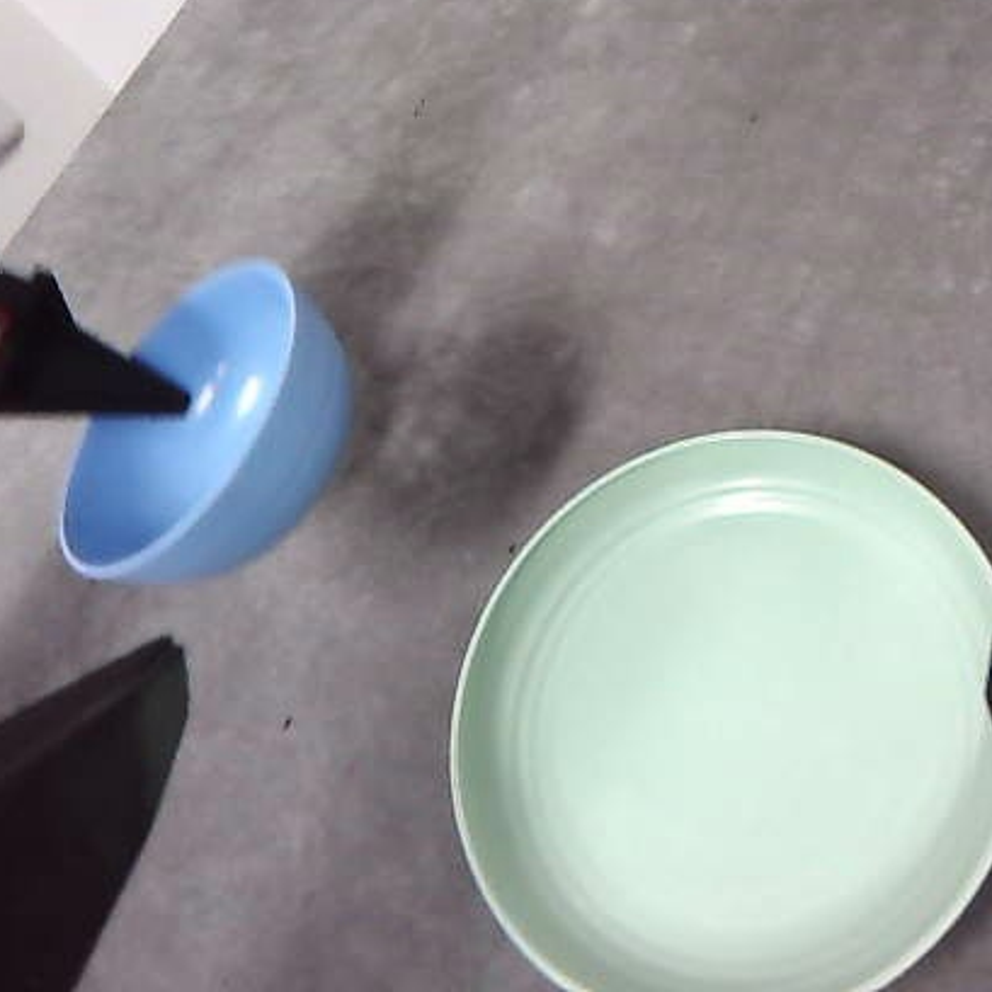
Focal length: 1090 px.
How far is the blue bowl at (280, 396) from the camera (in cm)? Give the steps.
True size ≈ 11.7 cm
Opposite edges: (127, 581), (307, 296)
Size in pixels = √((307 - 127)² + (581 - 296)²) = 337 px
Distance from the camera = focal length · true size / size in pixels = 1090 · 11.7 / 337 = 37.8 cm
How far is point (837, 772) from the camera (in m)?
0.358
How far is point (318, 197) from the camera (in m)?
0.680
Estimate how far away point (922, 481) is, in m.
0.401
